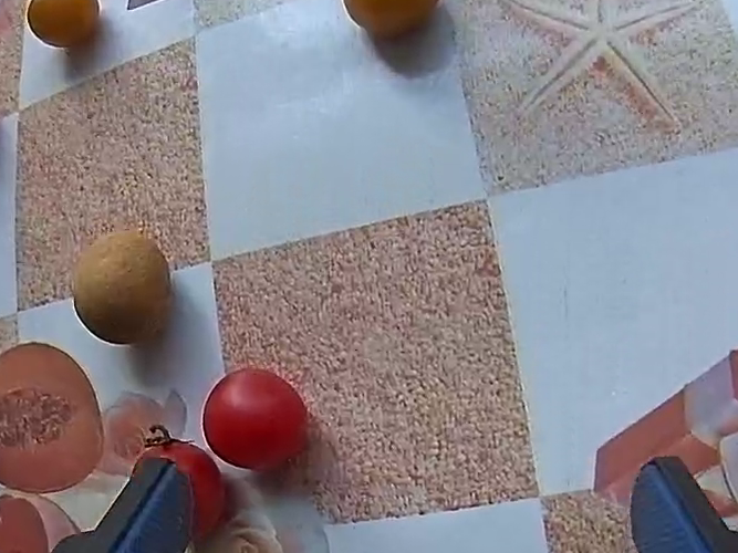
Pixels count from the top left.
How wide is the smooth red cherry tomato near x=257, y=420 from the gripper's point of view?
22 mm

Please report the distance between the lens and the smooth red cherry tomato near x=257, y=420.
131 mm

